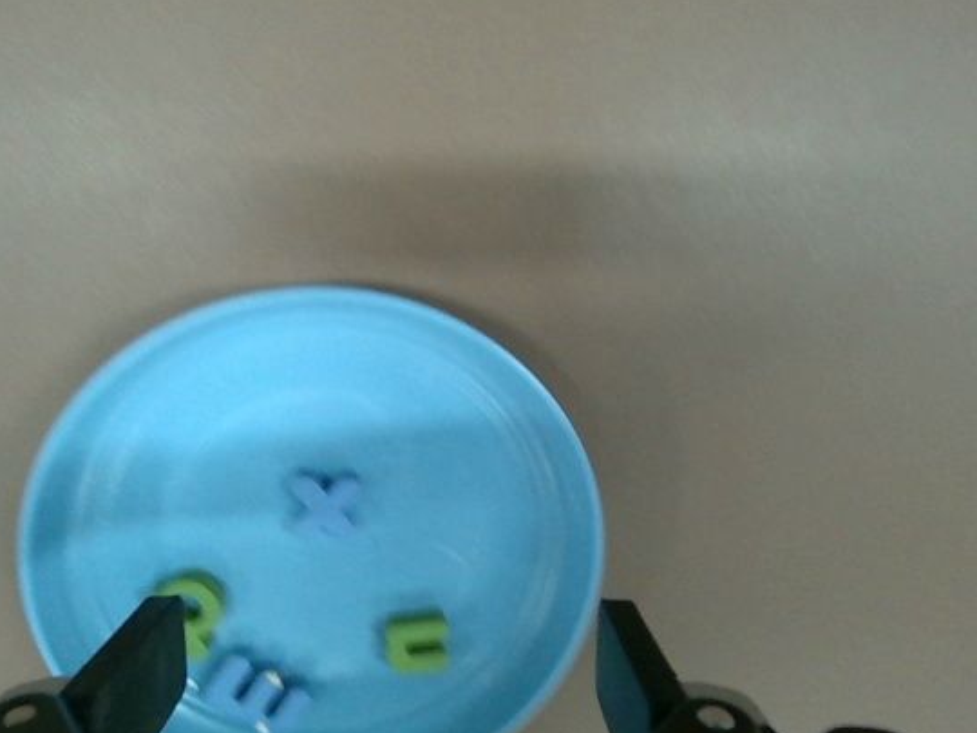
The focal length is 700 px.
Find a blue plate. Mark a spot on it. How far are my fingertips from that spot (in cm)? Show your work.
Where the fingertips would meet: pixel (390, 638), depth ≈ 16.4 cm
Blue plate: pixel (330, 451), depth ≈ 25.6 cm
Ahead = object depth - fingertip depth = 25.6 - 16.4 = 9.2 cm
Right of the fingertips ≈ -2.8 cm
Down from the fingertips ≈ -3.4 cm
Distance = √(ahead² + right² + down²) = √(9.2² + (-2.8)² + (-3.4)²) = 10.2 cm
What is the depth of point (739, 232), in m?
0.259
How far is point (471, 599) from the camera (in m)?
0.278
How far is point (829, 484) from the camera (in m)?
0.292
